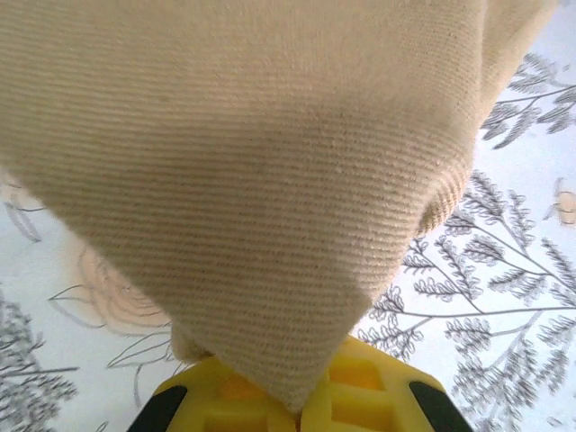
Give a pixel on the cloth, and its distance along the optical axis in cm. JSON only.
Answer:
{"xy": [271, 180], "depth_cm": 6.1}

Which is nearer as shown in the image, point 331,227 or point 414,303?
point 331,227

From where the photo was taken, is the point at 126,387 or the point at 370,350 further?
the point at 126,387

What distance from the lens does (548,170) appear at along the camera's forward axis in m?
0.140

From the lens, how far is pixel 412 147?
0.065m

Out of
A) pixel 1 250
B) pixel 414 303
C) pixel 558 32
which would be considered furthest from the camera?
pixel 558 32

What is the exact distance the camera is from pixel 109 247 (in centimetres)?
5.8

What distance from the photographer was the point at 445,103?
7.0 cm

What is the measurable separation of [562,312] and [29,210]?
0.189 m

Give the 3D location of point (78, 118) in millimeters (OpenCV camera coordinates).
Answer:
(-37, -17, 60)

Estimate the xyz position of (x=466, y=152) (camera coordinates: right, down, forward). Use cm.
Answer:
(3.5, -1.3, 6.9)

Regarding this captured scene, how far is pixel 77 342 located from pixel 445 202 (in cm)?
10.3

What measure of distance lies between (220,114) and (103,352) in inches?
3.10

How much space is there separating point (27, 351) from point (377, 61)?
0.379ft

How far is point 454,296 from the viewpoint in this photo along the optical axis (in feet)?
0.413

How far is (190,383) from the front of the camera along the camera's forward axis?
0.065 metres

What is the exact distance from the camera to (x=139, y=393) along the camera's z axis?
0.100m

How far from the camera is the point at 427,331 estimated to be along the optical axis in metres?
0.122
